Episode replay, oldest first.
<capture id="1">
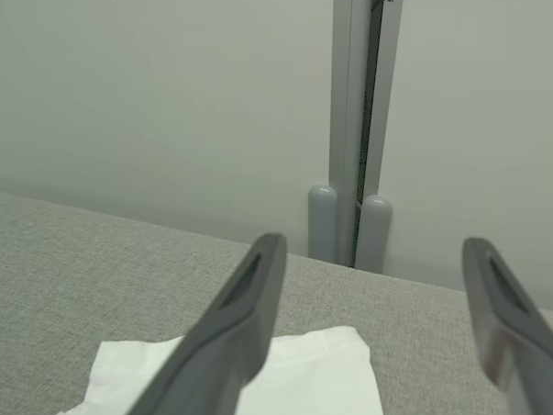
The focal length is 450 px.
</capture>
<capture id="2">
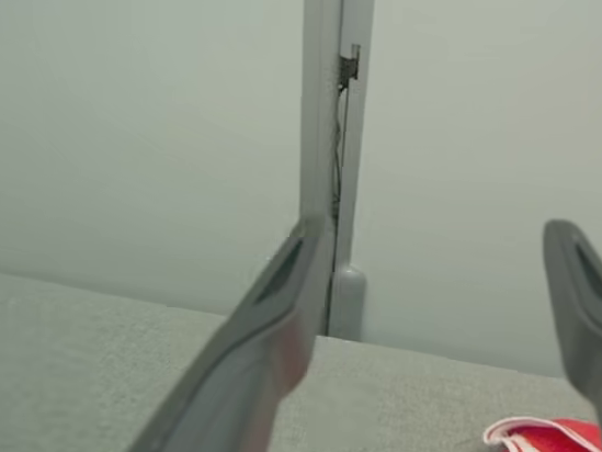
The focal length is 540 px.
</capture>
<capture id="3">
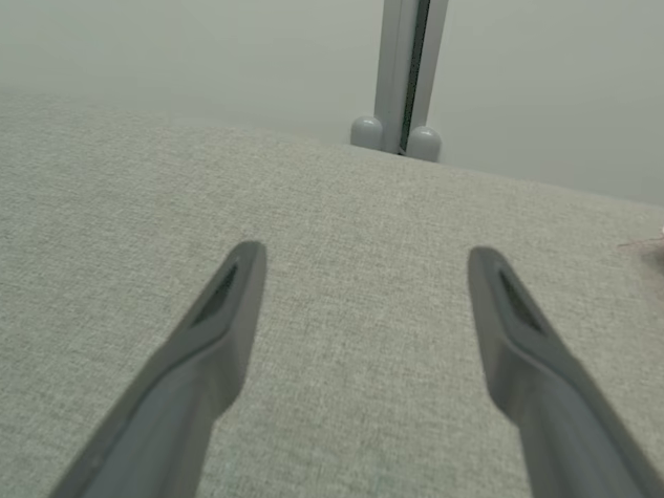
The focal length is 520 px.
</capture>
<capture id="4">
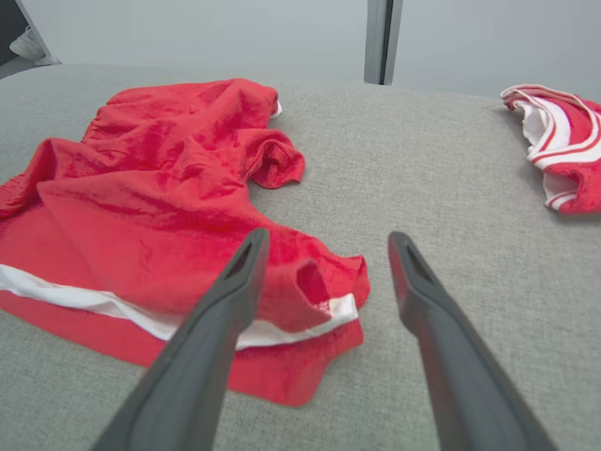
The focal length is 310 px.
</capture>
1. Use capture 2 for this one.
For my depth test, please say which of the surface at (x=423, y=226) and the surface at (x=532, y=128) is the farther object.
The surface at (x=423, y=226) is farther.
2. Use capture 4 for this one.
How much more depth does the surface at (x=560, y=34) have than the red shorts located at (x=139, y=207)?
By about 10.2 in.
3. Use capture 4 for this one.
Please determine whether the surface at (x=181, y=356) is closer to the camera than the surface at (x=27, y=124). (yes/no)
yes
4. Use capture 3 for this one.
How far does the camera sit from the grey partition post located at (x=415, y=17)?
Depth: 20.6 in.
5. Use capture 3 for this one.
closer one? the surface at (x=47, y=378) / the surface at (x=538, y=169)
The surface at (x=47, y=378) is in front.
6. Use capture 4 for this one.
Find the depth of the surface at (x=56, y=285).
7.8 in from the camera.
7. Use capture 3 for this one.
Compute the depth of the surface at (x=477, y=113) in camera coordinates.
It's roughly 21.9 in from the lens.
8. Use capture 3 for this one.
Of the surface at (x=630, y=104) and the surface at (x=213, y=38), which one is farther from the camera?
The surface at (x=213, y=38) is the more distant one.
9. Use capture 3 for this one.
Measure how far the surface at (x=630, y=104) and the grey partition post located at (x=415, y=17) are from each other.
Straight line: 9.4 in.
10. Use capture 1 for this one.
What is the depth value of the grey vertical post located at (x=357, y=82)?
Estimated at 18.7 in.
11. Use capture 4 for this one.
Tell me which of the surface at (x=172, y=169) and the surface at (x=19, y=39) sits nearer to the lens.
Looks like the surface at (x=172, y=169).
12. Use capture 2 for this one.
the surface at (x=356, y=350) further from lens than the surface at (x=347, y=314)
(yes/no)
no
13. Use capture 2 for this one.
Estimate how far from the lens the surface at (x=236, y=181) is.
24.9 in.
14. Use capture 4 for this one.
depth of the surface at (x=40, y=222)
9.1 in.
